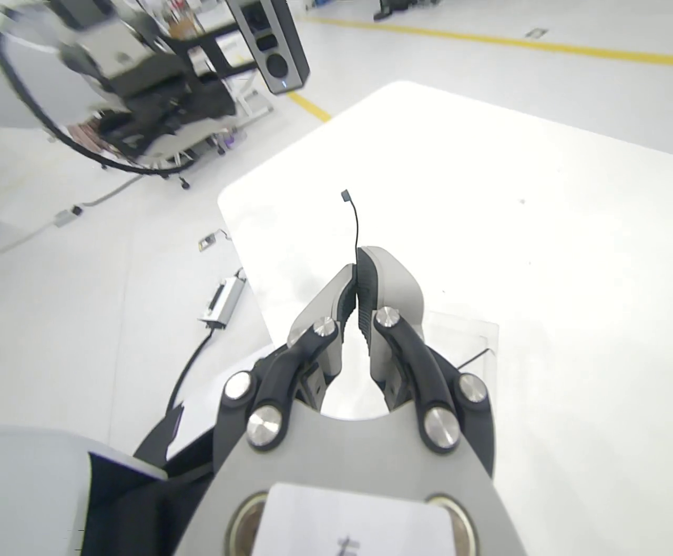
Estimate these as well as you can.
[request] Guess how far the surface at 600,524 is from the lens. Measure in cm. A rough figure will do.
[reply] 18
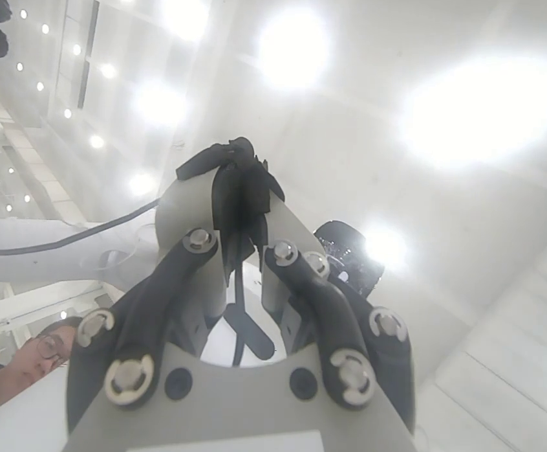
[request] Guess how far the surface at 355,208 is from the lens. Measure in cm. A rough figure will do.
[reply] 472
